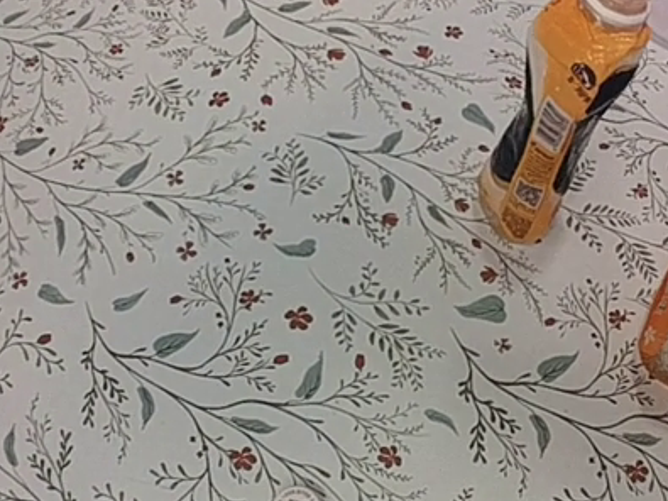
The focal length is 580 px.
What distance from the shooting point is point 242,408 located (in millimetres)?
344

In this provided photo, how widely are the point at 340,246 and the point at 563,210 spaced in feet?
0.546

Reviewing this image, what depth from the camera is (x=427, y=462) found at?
0.326 meters

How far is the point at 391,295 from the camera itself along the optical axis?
1.229 ft

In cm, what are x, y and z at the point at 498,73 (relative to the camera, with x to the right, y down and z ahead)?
(13.7, -15.1, 46.0)

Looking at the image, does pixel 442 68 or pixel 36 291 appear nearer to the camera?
pixel 36 291

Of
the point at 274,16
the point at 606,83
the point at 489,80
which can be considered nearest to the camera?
the point at 606,83

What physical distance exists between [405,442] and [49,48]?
0.473 m

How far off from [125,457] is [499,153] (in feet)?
0.971

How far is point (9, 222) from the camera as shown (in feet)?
1.332

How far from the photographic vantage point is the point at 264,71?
1.518ft

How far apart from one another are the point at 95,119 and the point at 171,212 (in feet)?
0.406

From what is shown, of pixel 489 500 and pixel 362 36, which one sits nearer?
pixel 489 500

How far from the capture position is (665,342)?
312 millimetres

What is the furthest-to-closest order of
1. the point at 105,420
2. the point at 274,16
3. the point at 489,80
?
the point at 274,16 → the point at 489,80 → the point at 105,420

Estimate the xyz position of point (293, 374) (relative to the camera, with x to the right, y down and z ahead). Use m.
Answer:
(-0.025, 0.077, 0.353)

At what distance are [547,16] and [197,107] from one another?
294mm

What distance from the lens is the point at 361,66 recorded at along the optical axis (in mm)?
463

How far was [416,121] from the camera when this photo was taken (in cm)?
43.6

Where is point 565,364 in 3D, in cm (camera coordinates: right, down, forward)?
(15.1, 7.4, 35.0)

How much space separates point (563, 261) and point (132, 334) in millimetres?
299

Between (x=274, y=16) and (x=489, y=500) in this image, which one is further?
(x=274, y=16)

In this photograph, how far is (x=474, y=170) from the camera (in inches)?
16.40
